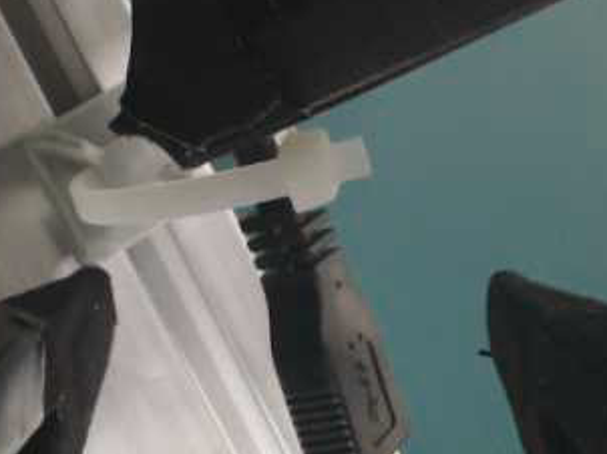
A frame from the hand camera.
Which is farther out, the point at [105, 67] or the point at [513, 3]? The point at [105, 67]
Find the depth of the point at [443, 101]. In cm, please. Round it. Around 25 centimetres
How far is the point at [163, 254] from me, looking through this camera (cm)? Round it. Around 18 centimetres
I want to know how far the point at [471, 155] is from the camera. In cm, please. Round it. Around 25 centimetres
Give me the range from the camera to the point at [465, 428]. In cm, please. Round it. Around 24 centimetres
